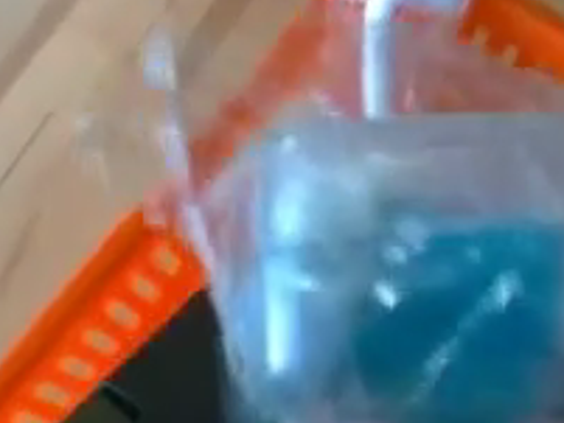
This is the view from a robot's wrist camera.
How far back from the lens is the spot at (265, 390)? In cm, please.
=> I'd estimate 6.7 centimeters.
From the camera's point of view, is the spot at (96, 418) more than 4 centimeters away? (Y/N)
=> Y
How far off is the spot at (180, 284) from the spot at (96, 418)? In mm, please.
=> Close to 103 millimeters.
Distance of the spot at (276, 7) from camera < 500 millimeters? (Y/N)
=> Y
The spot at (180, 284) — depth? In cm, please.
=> I'd estimate 17.3 centimeters.
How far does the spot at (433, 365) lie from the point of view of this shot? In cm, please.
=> The depth is 6.4 centimeters.
